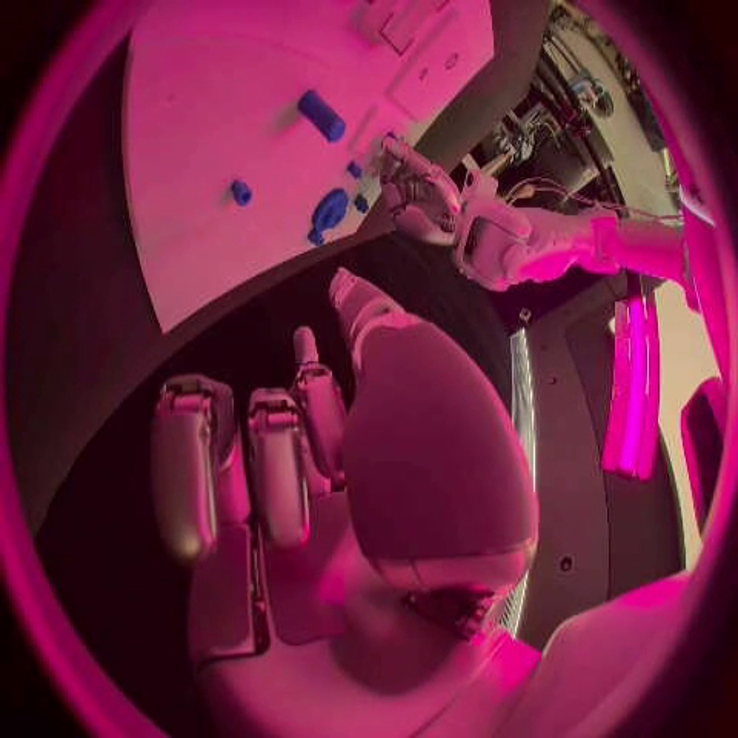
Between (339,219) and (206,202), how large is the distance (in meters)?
0.202

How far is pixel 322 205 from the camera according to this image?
9.37 inches

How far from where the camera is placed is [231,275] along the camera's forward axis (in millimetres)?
204

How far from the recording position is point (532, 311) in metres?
1.935

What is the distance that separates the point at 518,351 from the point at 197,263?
263.6cm

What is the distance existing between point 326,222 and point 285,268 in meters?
0.096

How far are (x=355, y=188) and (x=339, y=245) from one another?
0.148 meters

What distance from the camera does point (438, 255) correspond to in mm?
1576

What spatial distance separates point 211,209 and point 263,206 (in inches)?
2.43

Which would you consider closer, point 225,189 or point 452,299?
point 225,189

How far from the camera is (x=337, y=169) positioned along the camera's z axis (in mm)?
206

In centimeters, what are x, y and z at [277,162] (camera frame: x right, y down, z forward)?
(-7.2, -13.8, 13.1)

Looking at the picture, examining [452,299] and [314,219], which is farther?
[452,299]

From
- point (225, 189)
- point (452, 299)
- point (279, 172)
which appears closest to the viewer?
point (225, 189)

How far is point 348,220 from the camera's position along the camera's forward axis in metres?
0.345

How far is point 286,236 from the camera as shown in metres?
0.239

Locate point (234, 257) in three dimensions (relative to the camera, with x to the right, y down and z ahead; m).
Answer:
(-0.140, -0.096, 0.186)

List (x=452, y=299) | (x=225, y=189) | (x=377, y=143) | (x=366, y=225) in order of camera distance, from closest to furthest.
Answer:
(x=225, y=189) < (x=377, y=143) < (x=366, y=225) < (x=452, y=299)

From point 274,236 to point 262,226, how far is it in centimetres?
3.3

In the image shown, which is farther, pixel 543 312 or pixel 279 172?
pixel 543 312

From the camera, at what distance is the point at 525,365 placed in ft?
5.873

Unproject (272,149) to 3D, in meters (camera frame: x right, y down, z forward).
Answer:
(-0.070, -0.135, 0.116)

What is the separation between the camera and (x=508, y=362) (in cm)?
188.2
